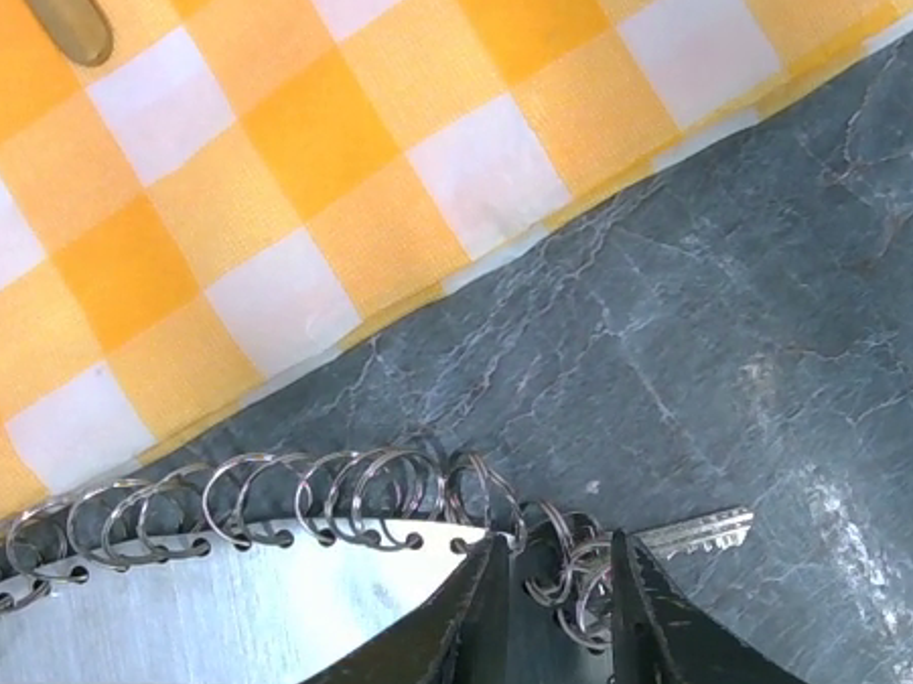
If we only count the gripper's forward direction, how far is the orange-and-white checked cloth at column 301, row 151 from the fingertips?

About 7.2 centimeters

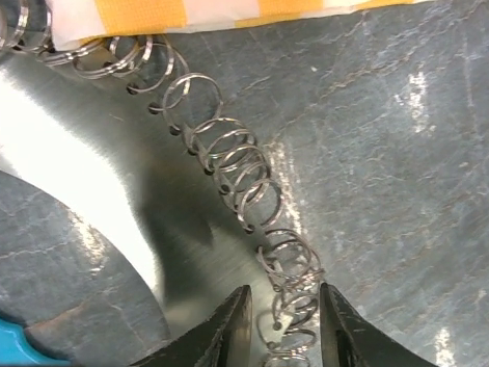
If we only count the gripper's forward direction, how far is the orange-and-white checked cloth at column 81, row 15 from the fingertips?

About 5.5 centimeters

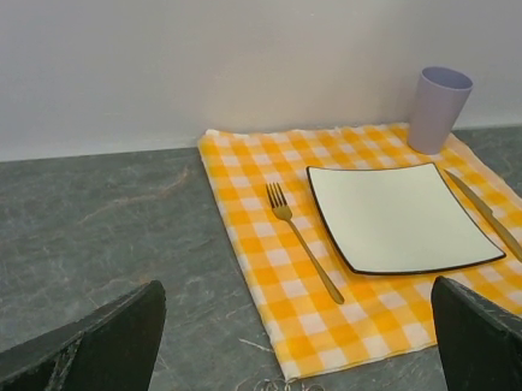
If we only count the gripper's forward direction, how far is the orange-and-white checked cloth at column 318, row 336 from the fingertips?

About 14.7 centimeters

